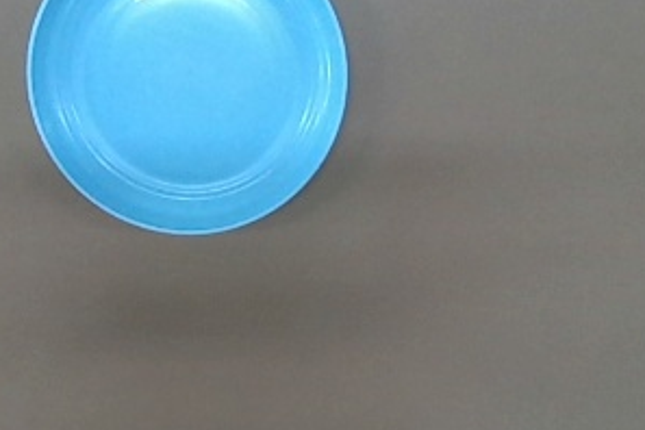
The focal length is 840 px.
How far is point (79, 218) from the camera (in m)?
0.571
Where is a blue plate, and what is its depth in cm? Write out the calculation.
Position in the image: (187, 68)
Edge pixels: (29, 73), (346, 73)
Size in the image = 346 - 29 = 317 px
Actual size: about 19.6 cm
Distance = focal length * actual size / size in the image = 840 * 19.6 / 317 = 51.9 cm
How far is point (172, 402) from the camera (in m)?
0.606
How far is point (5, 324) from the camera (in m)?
0.592
